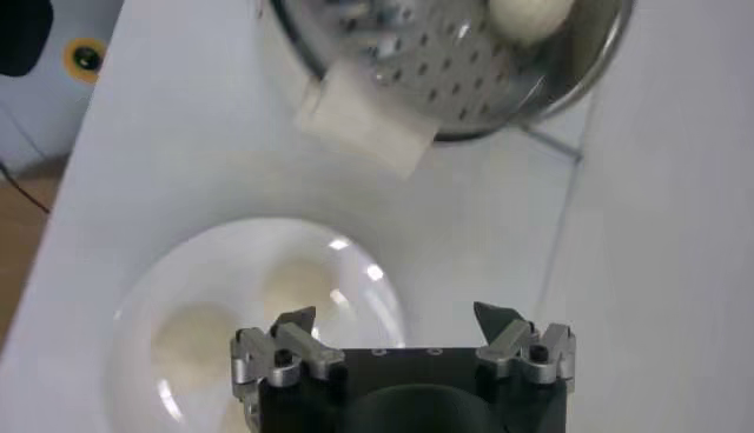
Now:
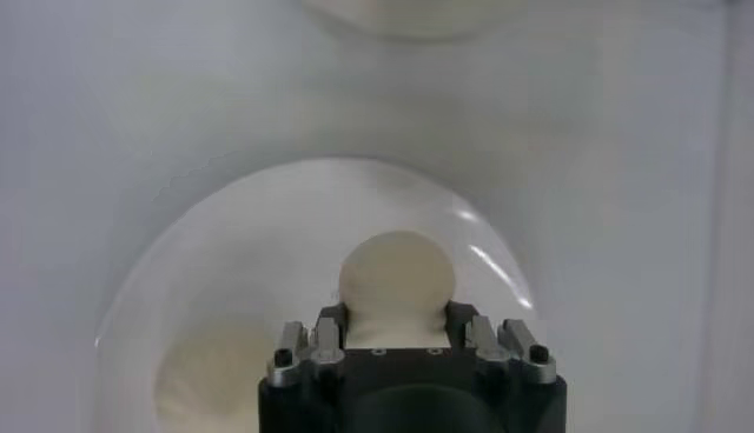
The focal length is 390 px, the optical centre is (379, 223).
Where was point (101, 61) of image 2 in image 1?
[153, 126]
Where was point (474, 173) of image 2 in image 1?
[382, 242]
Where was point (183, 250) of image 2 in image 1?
[182, 260]
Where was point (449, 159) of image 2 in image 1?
[368, 230]
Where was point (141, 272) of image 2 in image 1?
[153, 270]
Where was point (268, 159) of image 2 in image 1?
[248, 209]
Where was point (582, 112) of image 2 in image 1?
[462, 215]
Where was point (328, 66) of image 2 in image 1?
[301, 156]
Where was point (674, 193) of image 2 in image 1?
[513, 278]
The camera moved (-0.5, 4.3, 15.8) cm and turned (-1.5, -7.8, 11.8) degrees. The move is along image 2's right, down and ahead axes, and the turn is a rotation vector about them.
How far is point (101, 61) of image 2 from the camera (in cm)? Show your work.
Match in image 1: (153, 126)
Lens distortion: small
Corrected for the turn = (153, 126) rotated by (1.5, 7.8, -11.8) degrees = (203, 162)
Disparity in x = 203 - 101 = 102 px
Pixels from centre = 203 - 379 = -176 px
Depth = (focal length · move right - pixels from centre · move ahead) / disparity = (390 · (-0.5) - (-176) · 15.8) / 102 = (-195 - (-2780.8)) / 102 = 2585.8 / 102 = 25.4 cm
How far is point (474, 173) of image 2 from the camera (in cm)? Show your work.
Match in image 1: (382, 242)
Lens distortion: small
Corrected for the turn = (382, 242) rotated by (1.5, 7.8, -11.8) degrees = (438, 225)
Disparity in y = 225 - 173 = 52 px
Pixels from centre = 225 - 223 = 2 px
Depth = (focal length · move down - pixels from centre · move ahead) / disparity = (390 · 4.3 - 2 · 15.8) / 52 = (1677 - 31.6) / 52 = 1645.4 / 52 = 31.6 cm
